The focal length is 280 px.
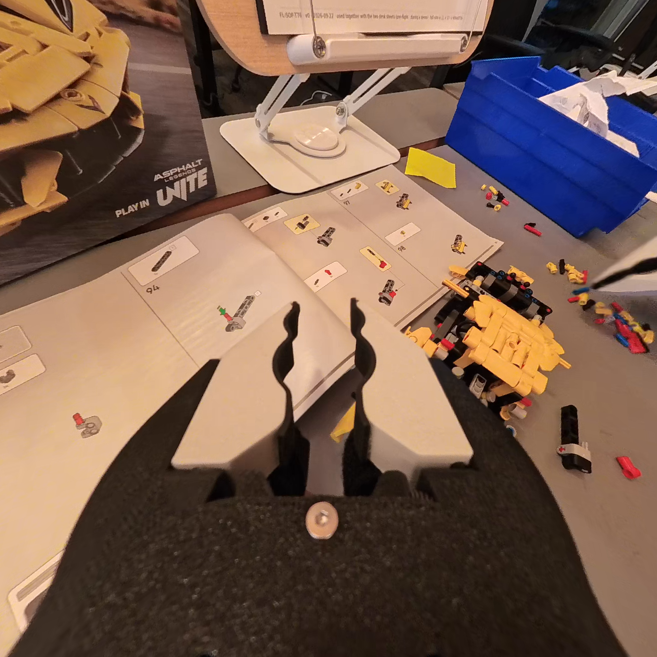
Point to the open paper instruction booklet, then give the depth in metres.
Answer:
(227,270), 0.237 metres

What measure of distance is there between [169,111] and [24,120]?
0.092 m

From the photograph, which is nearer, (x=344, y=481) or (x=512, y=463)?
(x=512, y=463)

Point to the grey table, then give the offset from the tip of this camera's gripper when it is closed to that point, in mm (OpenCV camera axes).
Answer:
(583, 398), offset (237, 80, 104)

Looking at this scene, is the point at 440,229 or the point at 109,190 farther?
the point at 440,229

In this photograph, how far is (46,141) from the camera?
0.587 ft

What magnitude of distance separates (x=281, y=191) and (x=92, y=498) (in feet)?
1.097

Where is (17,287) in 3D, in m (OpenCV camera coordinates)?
(-0.240, -0.032, 0.213)

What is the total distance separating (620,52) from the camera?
12.580 feet

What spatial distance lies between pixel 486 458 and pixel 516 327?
0.168m

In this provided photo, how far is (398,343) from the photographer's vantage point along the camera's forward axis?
101 millimetres

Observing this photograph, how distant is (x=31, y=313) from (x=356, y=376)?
0.811 feet

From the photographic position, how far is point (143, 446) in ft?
0.217

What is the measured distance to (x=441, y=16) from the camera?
0.902ft

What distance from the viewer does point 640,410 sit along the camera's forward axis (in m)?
0.262

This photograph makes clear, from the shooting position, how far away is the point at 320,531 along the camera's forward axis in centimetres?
5.1

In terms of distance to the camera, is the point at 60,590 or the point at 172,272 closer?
the point at 60,590

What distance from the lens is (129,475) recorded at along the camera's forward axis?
60 mm

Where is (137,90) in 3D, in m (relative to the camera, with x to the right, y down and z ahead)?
(-0.137, -0.171, 0.198)
